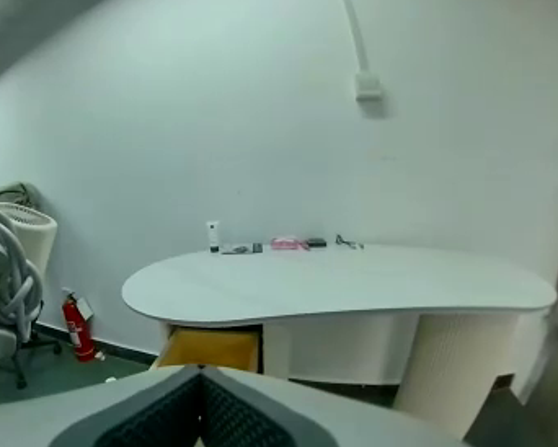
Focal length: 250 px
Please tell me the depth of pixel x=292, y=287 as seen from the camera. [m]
Looking through the camera, pixel x=292, y=287 is about 0.55 metres away.
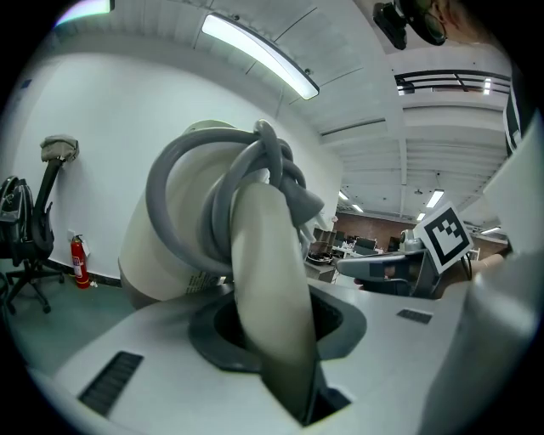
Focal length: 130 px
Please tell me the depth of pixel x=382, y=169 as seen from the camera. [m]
Looking through the camera, pixel x=382, y=169 is about 2.10 metres away.
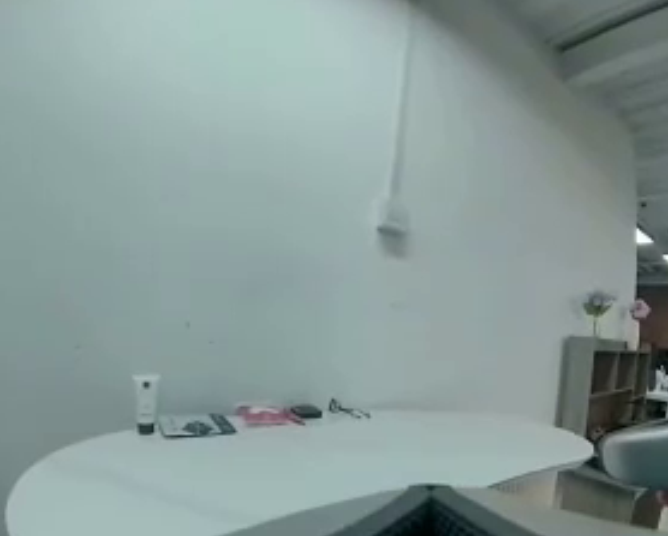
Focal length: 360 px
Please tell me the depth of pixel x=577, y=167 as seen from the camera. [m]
Looking through the camera, pixel x=577, y=167 is about 1.51 metres away.
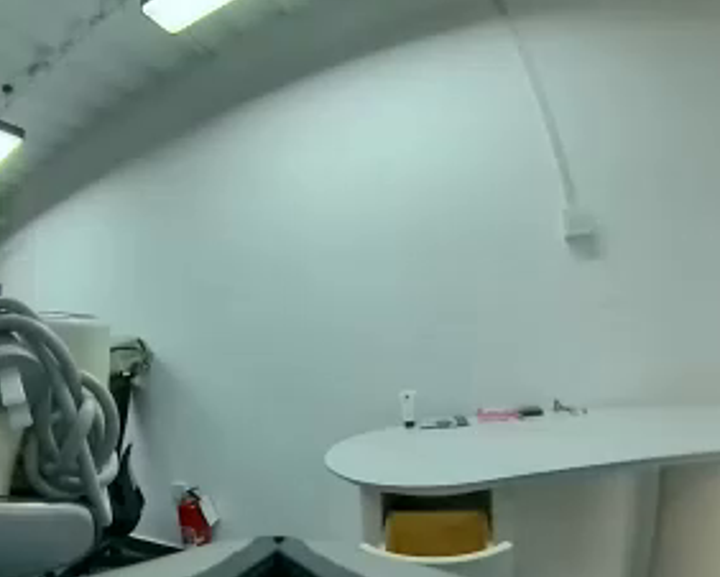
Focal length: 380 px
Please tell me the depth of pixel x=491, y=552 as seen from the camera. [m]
Looking through the camera, pixel x=491, y=552 is about 0.49 metres away.
